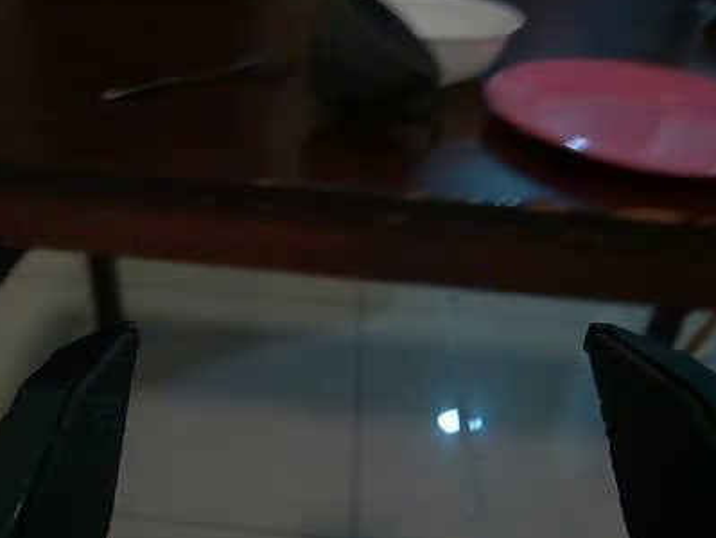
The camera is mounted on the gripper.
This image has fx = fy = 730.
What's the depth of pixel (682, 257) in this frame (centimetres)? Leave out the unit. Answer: 39.8
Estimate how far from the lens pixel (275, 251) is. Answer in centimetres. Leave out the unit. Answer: 41.6
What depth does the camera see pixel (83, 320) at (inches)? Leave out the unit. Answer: 52.2
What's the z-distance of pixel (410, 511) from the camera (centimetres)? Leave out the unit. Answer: 102.1
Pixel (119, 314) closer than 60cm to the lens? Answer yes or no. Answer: No.
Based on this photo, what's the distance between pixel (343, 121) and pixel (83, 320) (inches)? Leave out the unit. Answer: 40.1
